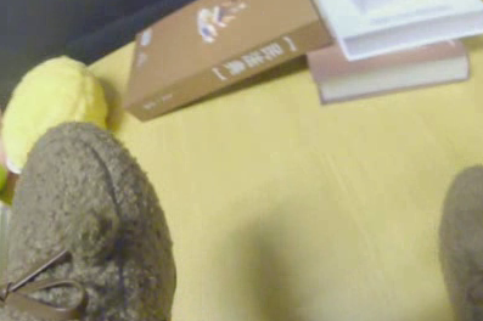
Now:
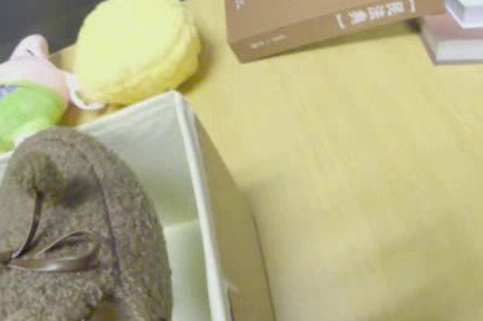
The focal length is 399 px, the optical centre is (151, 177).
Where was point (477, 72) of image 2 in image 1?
[373, 105]
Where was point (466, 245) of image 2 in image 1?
[324, 303]
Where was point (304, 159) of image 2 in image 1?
[178, 219]
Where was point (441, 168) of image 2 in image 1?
[307, 223]
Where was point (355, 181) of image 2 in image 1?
[219, 240]
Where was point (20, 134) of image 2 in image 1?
out of view
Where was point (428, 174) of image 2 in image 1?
[292, 230]
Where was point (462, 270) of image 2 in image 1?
out of view
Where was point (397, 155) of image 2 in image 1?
[262, 211]
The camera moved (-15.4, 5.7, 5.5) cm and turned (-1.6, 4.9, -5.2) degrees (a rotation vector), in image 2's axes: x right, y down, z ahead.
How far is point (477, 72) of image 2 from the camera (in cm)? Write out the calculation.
Same point in image 1: (373, 105)
Lens distortion: too large to triangulate
Estimated depth ≈ 30.8 cm
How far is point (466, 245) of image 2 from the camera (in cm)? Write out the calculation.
Same point in image 1: (324, 303)
Lens distortion: too large to triangulate
Estimated depth ≈ 24.9 cm
